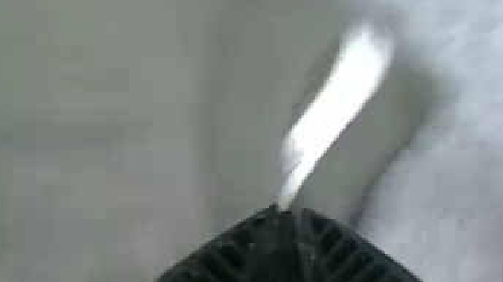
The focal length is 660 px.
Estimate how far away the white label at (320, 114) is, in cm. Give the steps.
True size ≈ 1.2 cm
Endpoints: (305, 106), (345, 129)
Size in the image = √((345 - 305)² + (129 - 106)²) = 46 px
Distance = focal length · true size / size in the image = 660 · 1.2 / 46 = 17.2 cm
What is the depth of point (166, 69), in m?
0.155
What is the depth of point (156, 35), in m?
0.152
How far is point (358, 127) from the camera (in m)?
0.165
